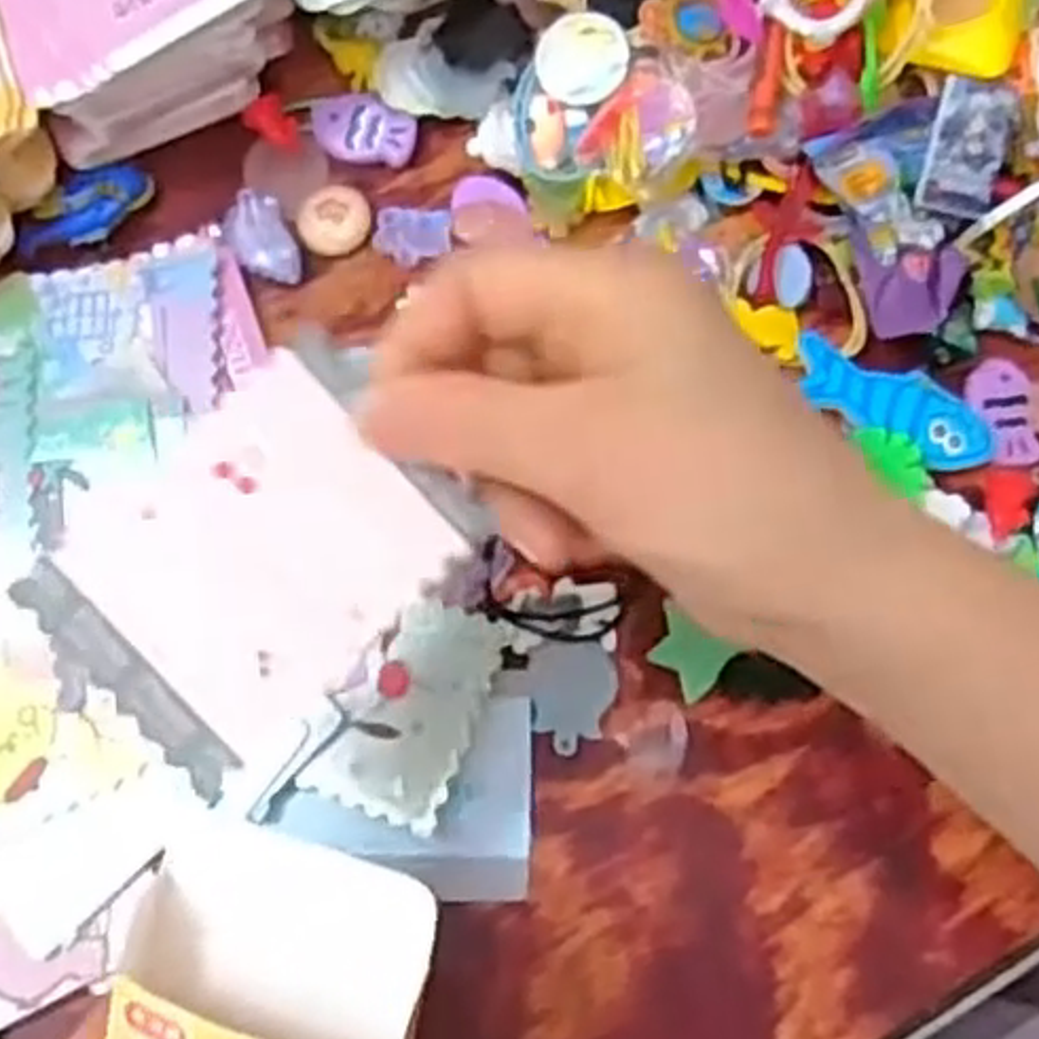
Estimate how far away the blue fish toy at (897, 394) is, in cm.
40.3
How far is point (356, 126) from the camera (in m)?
0.435
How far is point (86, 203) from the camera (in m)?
0.419
